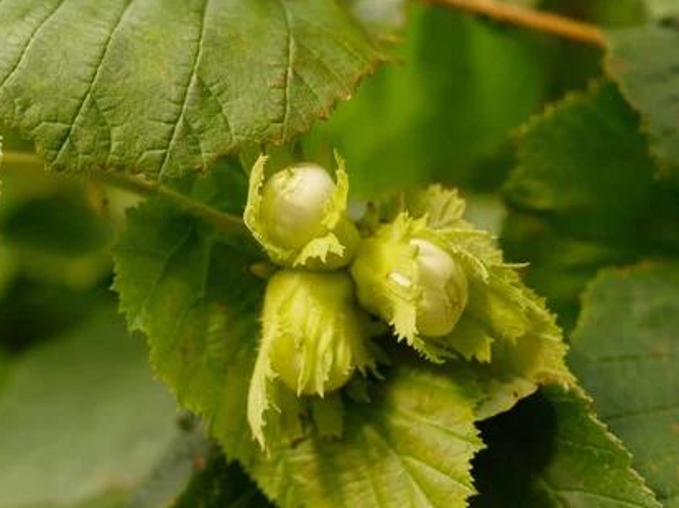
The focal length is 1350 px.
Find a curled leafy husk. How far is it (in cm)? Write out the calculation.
Position in the image: (464, 281)
Edges: (365, 224), (521, 337)
Span in the image = sqrt((521 - 365)^2 + (337 - 224)^2) = 193 px
Real span: about 3.8 cm
Distance = focal length * real span / span in the image = 1350 * 3.8 / 193 = 26.6 cm
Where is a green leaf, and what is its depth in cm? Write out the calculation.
Position in the image: (303, 466)
Edges: (119, 268), (471, 492)
Span in the image = sqrt((471 - 119)^2 + (492 - 268)^2) = 417 px
Real span: about 8.5 cm
Distance = focal length * real span / span in the image = 1350 * 8.5 / 417 = 27.5 cm
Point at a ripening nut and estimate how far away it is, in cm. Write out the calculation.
Position in the image: (314, 331)
Edges: (295, 270), (334, 390)
Span in the image = sqrt((334 - 295)^2 + (390 - 270)^2) = 126 px
Real span: about 2.5 cm
Distance = focal length * real span / span in the image = 1350 * 2.5 / 126 = 26.8 cm
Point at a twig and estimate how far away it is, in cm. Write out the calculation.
Position in the image: (140, 188)
Edges: (5, 152), (249, 230)
Span in the image = sqrt((249 - 5)^2 + (230 - 152)^2) = 256 px
Real span: about 5.3 cm
Distance = focal length * real span / span in the image = 1350 * 5.3 / 256 = 27.9 cm
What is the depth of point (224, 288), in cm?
28.0
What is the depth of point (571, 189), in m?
0.355
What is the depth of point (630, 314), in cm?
32.1
